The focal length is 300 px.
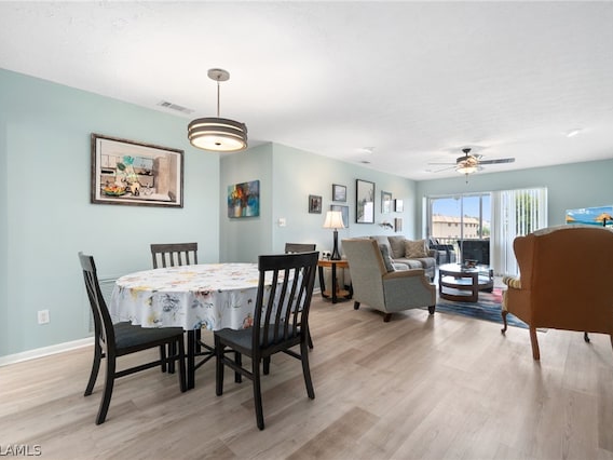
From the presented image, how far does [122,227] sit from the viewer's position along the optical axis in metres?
3.07

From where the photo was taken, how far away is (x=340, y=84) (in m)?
2.70

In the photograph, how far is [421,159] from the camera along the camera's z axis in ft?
18.2

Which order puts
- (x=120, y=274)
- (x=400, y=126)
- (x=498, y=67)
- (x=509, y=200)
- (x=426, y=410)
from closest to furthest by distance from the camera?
(x=426, y=410)
(x=498, y=67)
(x=120, y=274)
(x=400, y=126)
(x=509, y=200)

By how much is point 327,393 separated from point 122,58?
9.40 feet

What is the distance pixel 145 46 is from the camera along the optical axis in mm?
2146

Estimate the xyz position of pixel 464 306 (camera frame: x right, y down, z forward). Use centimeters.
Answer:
(220, 105, 415)

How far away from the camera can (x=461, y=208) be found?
729 centimetres

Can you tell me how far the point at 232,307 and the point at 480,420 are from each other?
1586 mm

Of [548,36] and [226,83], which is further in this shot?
[226,83]

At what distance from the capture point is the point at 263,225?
178 inches

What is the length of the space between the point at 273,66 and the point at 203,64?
547mm

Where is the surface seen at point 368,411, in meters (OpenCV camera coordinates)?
(0.38, 1.10, 1.82)

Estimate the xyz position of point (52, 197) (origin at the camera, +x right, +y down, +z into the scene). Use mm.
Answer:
(-2239, -291, 2680)

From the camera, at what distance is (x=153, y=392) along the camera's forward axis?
2038 mm

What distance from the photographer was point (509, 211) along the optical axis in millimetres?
6508

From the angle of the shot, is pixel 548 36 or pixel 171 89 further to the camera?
pixel 171 89

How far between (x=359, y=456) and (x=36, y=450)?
161cm

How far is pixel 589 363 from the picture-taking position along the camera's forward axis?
2.43 m

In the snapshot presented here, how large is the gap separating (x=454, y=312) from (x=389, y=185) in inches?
145

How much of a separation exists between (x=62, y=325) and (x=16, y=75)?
215 cm

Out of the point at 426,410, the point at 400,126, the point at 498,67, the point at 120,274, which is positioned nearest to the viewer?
the point at 426,410

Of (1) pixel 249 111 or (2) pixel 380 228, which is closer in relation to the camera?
(1) pixel 249 111
